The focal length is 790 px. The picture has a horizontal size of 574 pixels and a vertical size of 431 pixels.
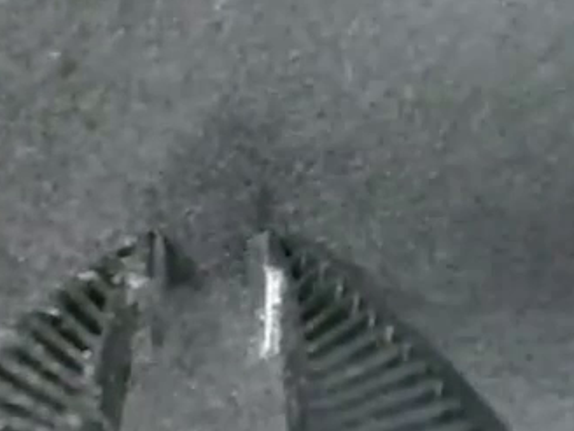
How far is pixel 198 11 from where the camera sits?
0.325ft

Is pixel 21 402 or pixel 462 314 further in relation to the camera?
pixel 462 314

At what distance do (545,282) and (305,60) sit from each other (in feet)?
0.160

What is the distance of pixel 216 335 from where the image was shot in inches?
4.80

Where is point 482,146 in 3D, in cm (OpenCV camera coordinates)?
(2.6, -0.9, 10.9)

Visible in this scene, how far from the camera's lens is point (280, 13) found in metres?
0.100

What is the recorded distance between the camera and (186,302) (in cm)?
11.9

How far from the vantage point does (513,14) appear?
3.97 inches

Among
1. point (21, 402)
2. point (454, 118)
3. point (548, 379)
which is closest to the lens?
point (21, 402)

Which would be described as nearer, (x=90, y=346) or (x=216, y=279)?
(x=90, y=346)

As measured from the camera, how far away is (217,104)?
10.5 cm

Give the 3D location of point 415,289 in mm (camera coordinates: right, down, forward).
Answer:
(19, 11, 120)

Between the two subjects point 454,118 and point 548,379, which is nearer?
point 454,118

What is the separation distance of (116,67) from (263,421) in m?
0.062

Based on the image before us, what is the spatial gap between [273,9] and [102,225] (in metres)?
0.040

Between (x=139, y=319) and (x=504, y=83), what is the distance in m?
0.057

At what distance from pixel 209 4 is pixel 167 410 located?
0.067 m

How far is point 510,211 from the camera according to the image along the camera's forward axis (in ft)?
0.374

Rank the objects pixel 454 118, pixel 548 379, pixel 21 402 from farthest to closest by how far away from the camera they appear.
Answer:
pixel 548 379 > pixel 454 118 > pixel 21 402

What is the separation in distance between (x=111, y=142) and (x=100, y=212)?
1.1 centimetres

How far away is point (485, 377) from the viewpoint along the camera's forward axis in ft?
0.424

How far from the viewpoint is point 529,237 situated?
0.381 ft

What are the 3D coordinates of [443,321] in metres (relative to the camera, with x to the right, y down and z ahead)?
(0.023, 0.016, 0.123)
